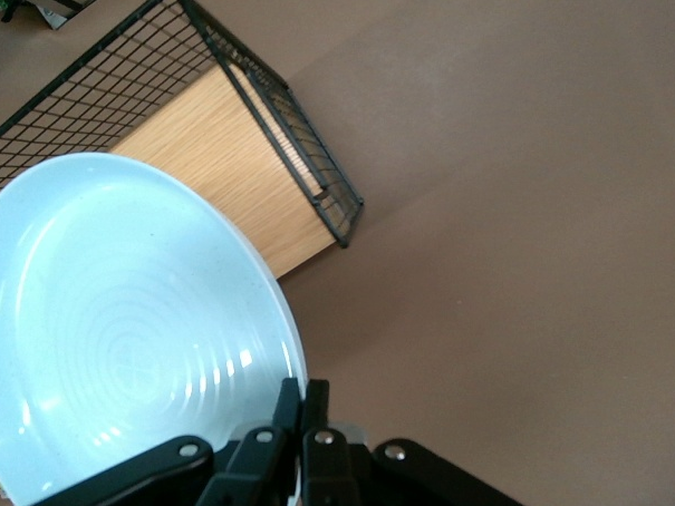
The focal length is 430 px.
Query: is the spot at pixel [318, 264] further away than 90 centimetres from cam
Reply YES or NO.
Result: NO
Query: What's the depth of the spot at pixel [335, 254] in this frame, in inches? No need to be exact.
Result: around 19 inches
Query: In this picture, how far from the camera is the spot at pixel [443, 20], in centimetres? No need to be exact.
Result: around 43 centimetres
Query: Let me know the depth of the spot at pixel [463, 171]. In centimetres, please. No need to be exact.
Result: around 45 centimetres
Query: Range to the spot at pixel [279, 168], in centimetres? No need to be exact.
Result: around 31 centimetres
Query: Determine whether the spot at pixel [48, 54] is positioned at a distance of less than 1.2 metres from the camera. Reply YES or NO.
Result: YES
